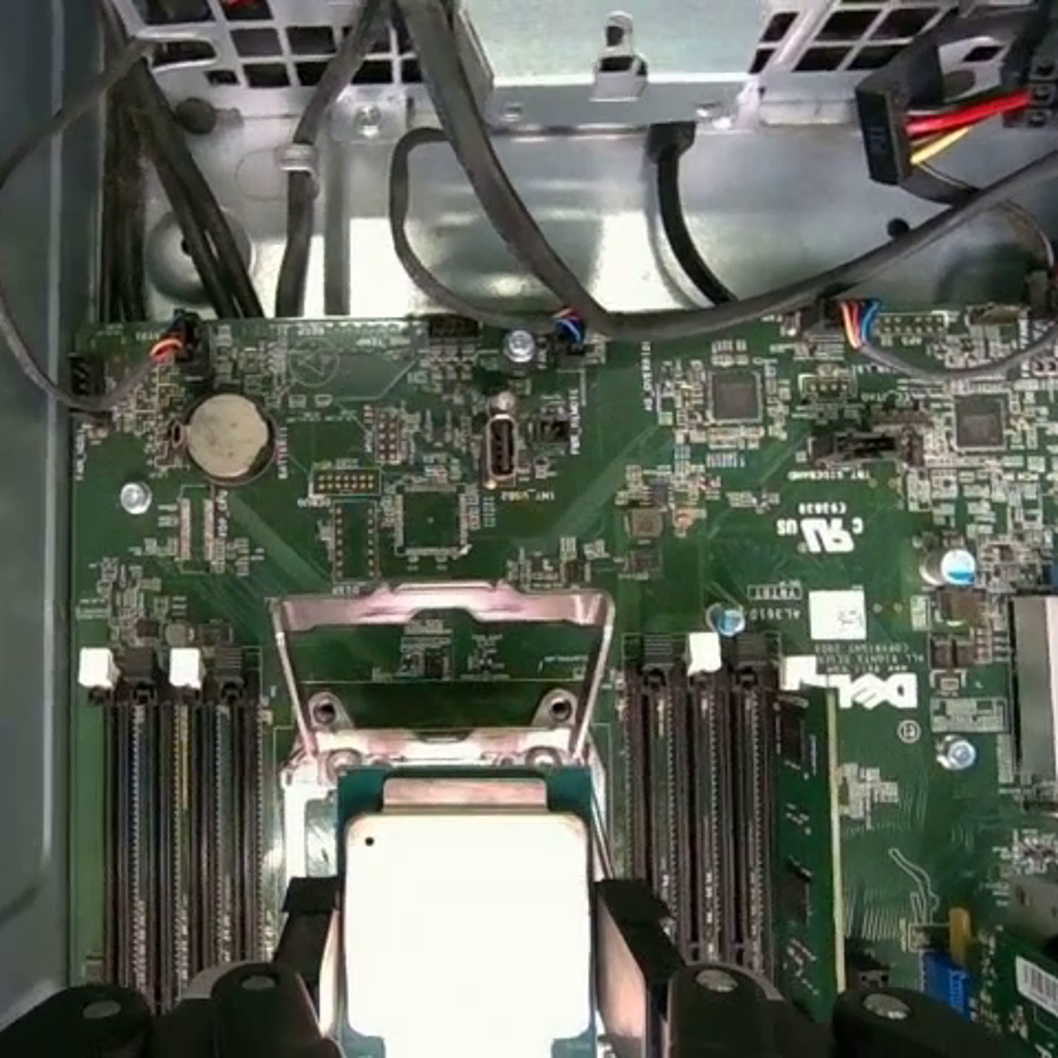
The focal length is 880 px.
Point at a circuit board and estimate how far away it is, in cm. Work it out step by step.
Pixel: (752, 479)
Edge pixels: (120, 666), (1010, 666)
Apparent span = 1010 - 120 = 890 px
Actual span ≈ 20.7 cm
Distance = focal length * actual span / apparent span = 880 * 20.7 / 890 = 20.5 cm
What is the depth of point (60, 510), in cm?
21.1
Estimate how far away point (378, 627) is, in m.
0.209
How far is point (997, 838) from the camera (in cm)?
20.2
